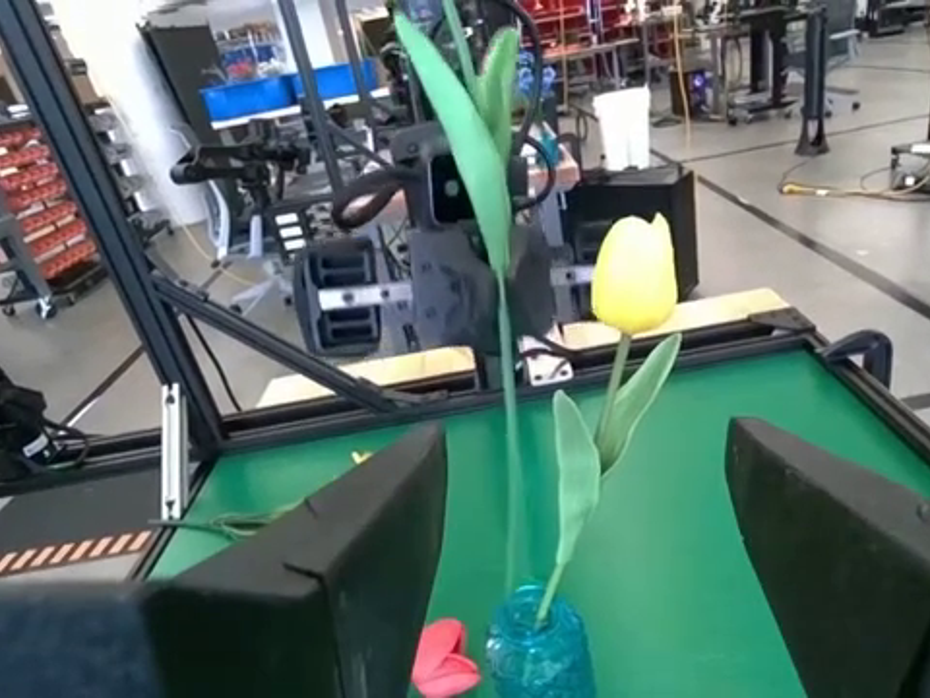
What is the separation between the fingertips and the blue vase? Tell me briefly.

It measures 23.9 cm.

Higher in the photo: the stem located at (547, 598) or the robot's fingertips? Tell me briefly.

The robot's fingertips are higher in the photo.

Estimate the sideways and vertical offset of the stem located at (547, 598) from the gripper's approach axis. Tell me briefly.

Go 0.5 cm right and 17.2 cm down.

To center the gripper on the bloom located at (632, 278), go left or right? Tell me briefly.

The bloom located at (632, 278)? right.

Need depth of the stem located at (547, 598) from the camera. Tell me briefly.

I'd estimate 31.2 cm.

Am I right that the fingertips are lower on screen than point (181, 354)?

Yes.

